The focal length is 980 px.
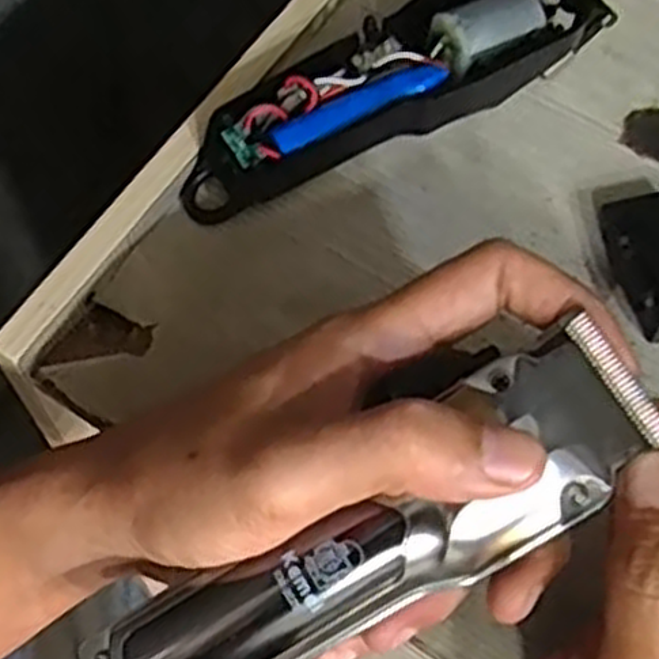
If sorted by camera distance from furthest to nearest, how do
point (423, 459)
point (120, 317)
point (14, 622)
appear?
point (120, 317), point (14, 622), point (423, 459)

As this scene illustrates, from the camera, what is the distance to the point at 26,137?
0.71 m

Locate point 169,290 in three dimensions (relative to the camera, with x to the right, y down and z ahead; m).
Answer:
(-0.059, -0.015, 0.362)

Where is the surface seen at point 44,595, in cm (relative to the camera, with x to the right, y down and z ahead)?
(-9.0, 8.4, 30.2)

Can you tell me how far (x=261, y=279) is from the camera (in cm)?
36.6

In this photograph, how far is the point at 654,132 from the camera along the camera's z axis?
15.58 inches

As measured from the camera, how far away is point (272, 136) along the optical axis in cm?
35.7

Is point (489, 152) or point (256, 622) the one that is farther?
point (489, 152)

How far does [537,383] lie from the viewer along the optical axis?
25.7cm

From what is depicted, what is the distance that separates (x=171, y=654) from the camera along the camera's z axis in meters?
0.27

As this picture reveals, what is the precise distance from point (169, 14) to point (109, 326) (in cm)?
43.8

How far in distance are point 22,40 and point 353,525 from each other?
51.6 centimetres

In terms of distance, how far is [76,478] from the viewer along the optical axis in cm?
27.9

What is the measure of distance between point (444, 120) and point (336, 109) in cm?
4.3

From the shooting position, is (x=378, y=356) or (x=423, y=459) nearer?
(x=423, y=459)

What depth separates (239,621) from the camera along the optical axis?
267 mm

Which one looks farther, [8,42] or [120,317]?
[8,42]

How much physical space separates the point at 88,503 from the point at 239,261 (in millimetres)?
125

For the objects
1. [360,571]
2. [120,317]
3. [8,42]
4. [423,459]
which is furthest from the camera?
[8,42]

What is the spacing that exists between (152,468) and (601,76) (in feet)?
0.83

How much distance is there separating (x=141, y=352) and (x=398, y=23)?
0.520ft

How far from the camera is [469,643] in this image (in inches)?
12.19

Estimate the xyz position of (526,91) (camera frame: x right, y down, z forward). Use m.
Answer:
(0.077, -0.094, 0.399)
